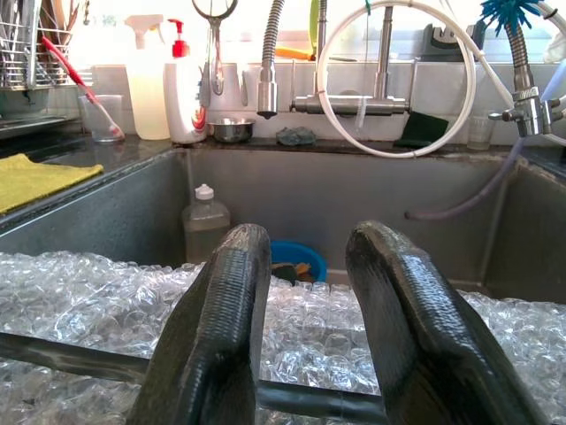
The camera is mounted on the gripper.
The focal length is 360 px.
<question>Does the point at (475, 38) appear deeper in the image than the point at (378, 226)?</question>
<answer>yes</answer>
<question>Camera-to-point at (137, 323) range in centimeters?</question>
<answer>15.0 cm</answer>
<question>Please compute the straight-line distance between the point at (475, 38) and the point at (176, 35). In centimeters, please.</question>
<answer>48.3 cm</answer>
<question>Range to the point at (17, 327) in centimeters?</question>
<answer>14.8 cm</answer>
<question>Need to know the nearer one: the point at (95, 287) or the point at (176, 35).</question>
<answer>the point at (95, 287)</answer>
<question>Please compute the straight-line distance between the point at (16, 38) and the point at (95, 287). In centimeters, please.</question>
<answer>51.9 cm</answer>
